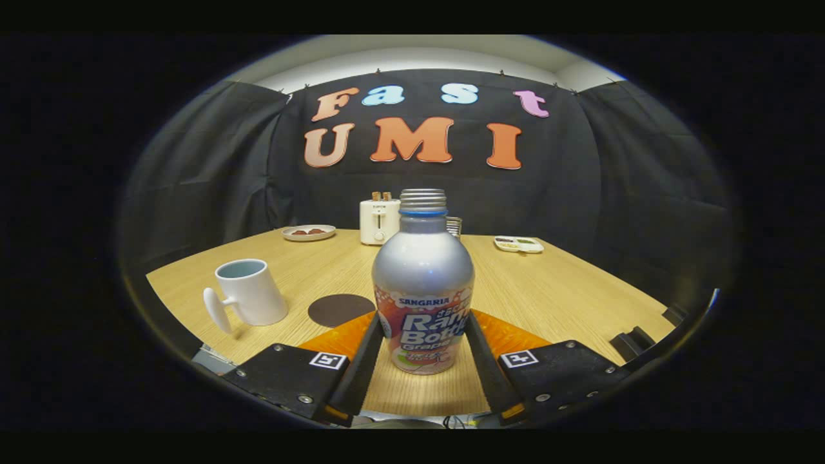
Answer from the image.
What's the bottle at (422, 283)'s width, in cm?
6.0 cm

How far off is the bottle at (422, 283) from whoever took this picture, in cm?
10.8 cm

